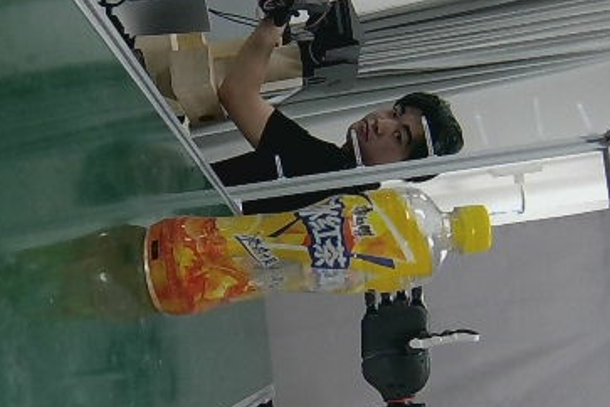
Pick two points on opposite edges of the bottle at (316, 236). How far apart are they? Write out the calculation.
True size ≈ 5.8 cm
Opposite edges: (313, 206), (323, 291)
Apparent size = √((323 - 313)² + (291 - 206)²) = 86 px
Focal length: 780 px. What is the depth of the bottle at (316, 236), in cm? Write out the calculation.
Distance from the camera = focal length × true size / apparent size = 780 × 5.8 / 86 = 52.6 cm
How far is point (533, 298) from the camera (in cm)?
154.5
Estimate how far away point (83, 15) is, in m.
0.411
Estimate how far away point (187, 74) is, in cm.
183.1
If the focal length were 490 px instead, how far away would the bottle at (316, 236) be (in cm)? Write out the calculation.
Distance from the camera = focal length × true size / apparent size = 490 × 5.8 / 86 = 33.0 cm
